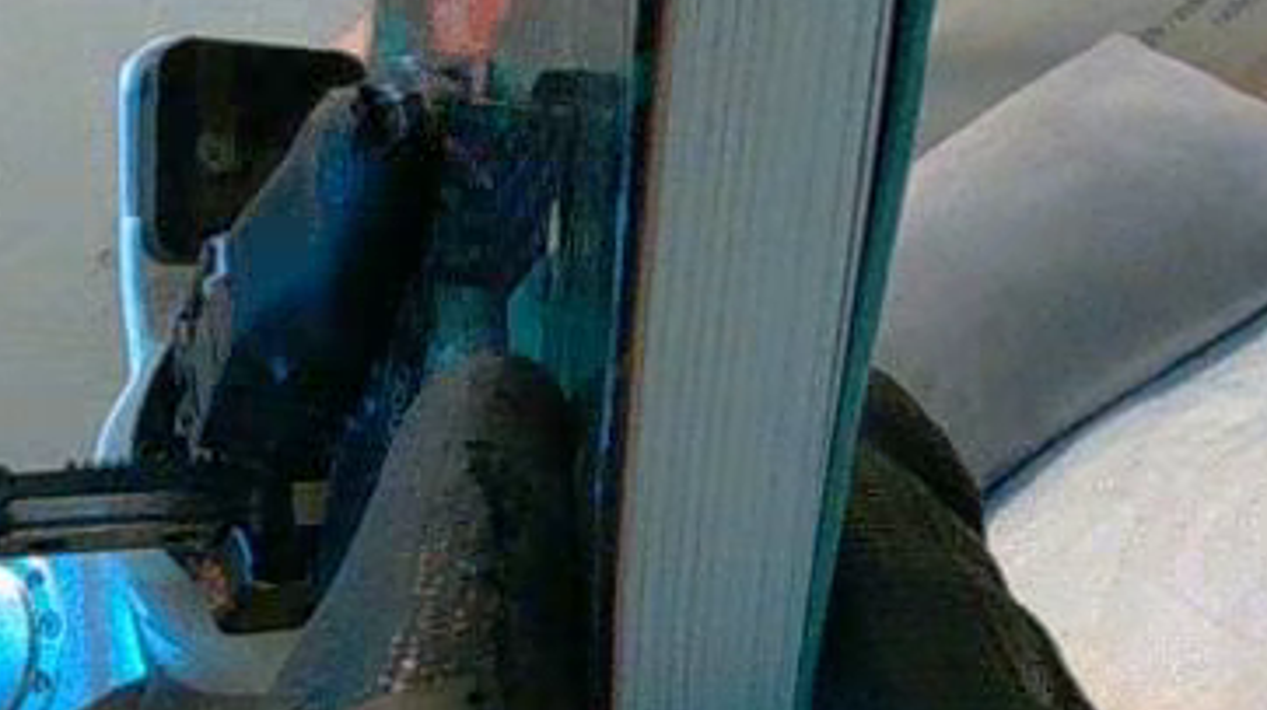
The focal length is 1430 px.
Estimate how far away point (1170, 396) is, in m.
0.77
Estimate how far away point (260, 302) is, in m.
0.18
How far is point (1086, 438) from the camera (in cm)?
78.7
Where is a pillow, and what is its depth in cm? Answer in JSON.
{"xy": [1111, 162], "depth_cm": 77.8}
